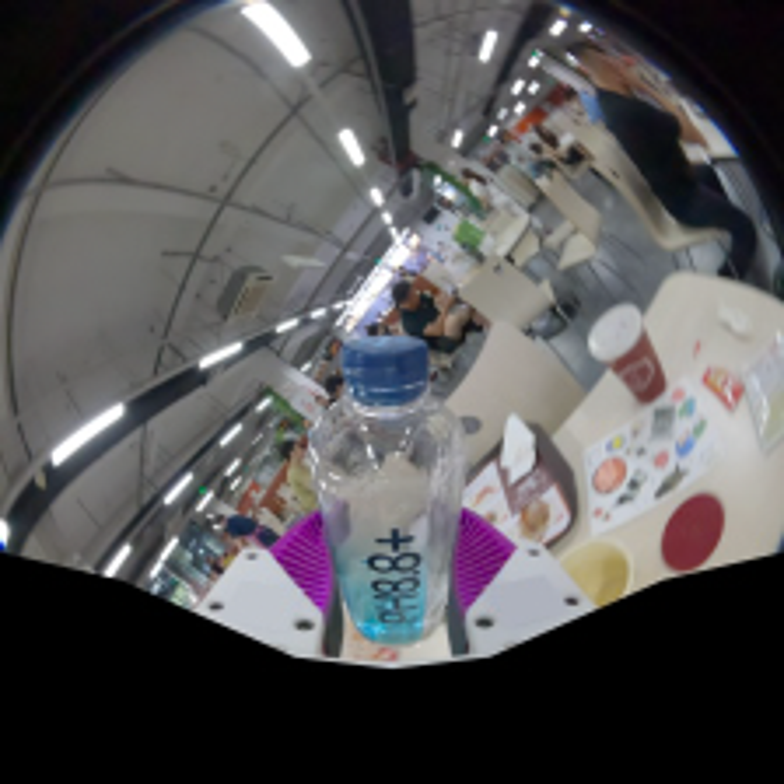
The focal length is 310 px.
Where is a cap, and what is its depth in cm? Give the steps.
Pixel: (379, 372)
Edge pixels: (344, 371), (425, 371)
Size in pixels = 425 - 344 = 81 px
True size ≈ 2.4 cm
Distance = focal length · true size / size in pixels = 310 · 2.4 / 81 = 9.2 cm
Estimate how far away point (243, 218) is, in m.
3.161
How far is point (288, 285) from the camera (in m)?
5.840
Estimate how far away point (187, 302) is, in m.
3.241
